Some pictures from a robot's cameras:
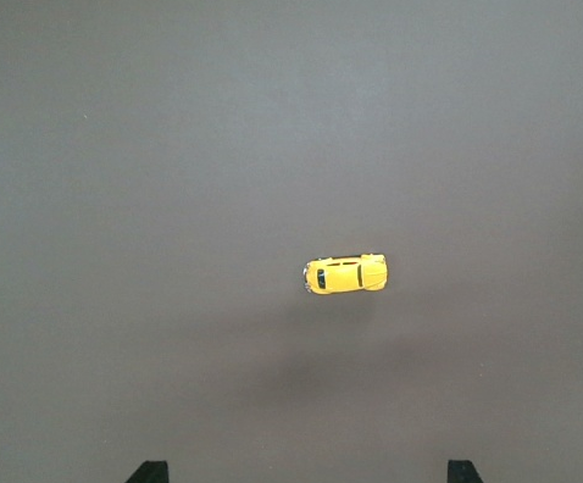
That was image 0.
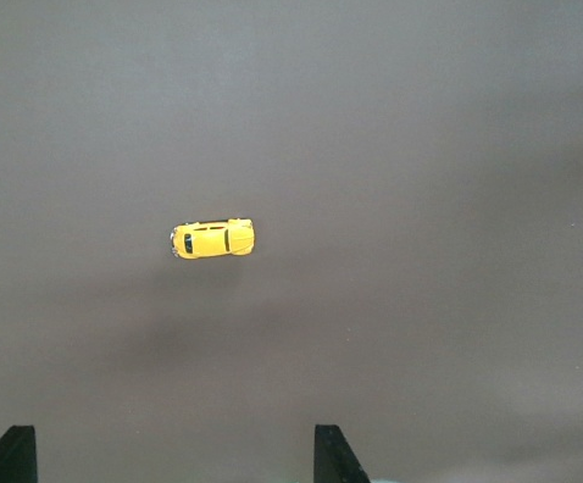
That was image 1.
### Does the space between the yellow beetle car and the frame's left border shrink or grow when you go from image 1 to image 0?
grow

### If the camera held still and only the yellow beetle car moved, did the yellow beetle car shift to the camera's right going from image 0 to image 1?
no

